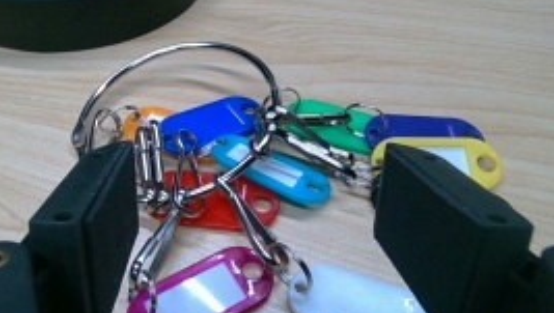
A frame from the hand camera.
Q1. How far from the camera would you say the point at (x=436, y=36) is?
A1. Approx. 9.8 in

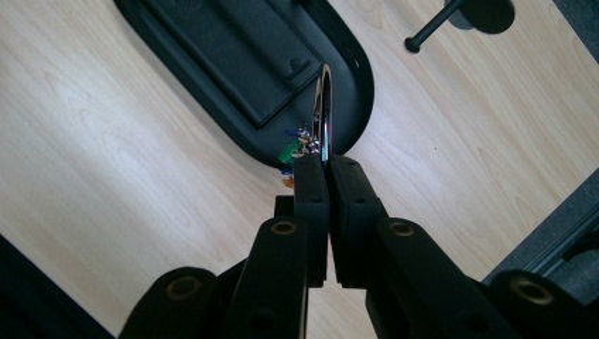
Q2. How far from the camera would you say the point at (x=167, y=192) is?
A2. Approx. 12.3 in

